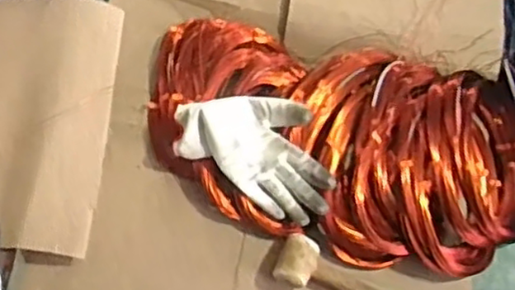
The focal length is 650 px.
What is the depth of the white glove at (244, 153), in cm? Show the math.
Edge pixels: (176, 109), (328, 207)
Real size ~ 22.5 cm
Apparent size = sqrt((328 - 176)**2 + (207 - 109)**2) = 181 px
Distance from the camera = focal length * real size / apparent size = 650 * 22.5 / 181 = 80.8 cm
